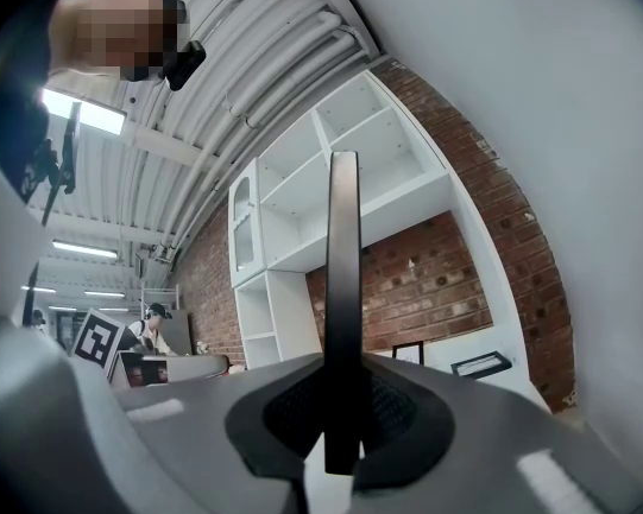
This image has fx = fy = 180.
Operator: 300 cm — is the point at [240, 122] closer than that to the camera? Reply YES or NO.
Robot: YES
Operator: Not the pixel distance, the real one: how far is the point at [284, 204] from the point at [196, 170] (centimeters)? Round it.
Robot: Close to 129 cm.
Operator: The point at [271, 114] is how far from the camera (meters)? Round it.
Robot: That's 1.21 m.
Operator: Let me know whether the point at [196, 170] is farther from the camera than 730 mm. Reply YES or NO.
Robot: YES
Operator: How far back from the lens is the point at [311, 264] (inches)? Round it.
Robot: Close to 31 in.
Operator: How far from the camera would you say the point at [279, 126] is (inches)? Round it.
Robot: Close to 52 in.
